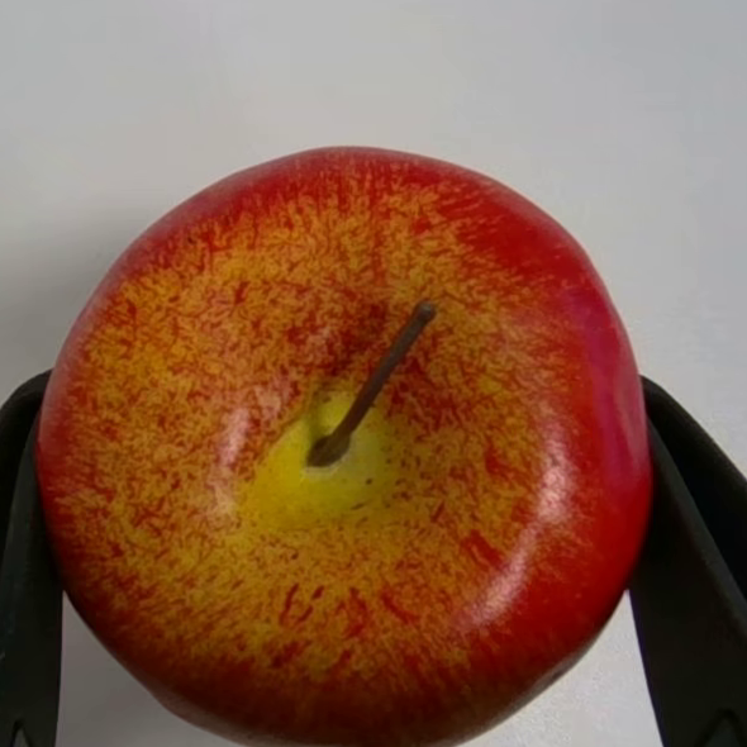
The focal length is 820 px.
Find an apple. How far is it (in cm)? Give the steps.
Location: (350, 584)
Edges: (49, 532), (639, 385)
Size in the image = √((639 − 49)² + (532 − 385)²) = 608 px
Physical size ≈ 6.6 cm
Distance = focal length × physical size ÷ size in the image = 820 × 6.6 ÷ 608 = 8.9 cm
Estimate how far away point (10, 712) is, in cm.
7.6
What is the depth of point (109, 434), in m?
0.087
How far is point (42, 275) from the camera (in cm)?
17.7
